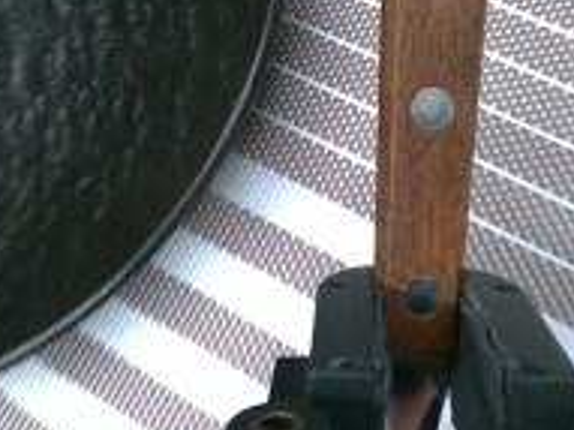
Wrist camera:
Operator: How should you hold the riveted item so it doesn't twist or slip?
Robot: Grip it firmly on both sides
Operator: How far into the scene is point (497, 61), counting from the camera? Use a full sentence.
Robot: Point (497, 61) is at a depth of 15.8 centimeters.
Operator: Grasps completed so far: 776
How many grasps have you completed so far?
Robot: I have completed 776 grasps so far.
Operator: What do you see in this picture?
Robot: A brown wooden handle with two round metal rivets is between black gripper jaws, above a striped woven surface with a dark, curved-edged object at the left.
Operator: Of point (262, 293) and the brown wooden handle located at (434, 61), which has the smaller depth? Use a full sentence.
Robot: Measured from the camera, the closer of point (262, 293) and the brown wooden handle located at (434, 61) is the brown wooden handle located at (434, 61).
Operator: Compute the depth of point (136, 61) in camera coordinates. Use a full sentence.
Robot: Point (136, 61) appears at a camera distance of 16.6 centimeters.
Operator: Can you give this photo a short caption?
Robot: Wooden handle in gripper jaws
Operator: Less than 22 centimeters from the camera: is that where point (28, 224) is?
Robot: yes
